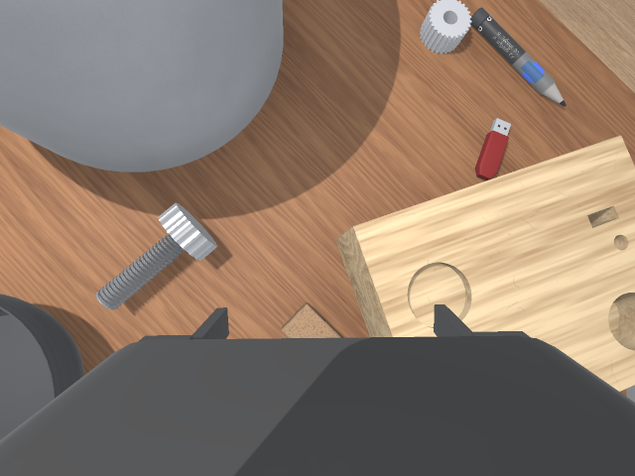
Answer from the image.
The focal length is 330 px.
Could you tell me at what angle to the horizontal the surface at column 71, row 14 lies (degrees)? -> 90°
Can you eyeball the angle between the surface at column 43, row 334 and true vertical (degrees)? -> 2°
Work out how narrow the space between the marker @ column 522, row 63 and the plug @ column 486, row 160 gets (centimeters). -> 4 centimetres
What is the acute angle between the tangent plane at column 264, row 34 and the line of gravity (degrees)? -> 0°
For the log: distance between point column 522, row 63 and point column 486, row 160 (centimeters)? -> 8 centimetres
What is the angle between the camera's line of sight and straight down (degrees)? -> 8°
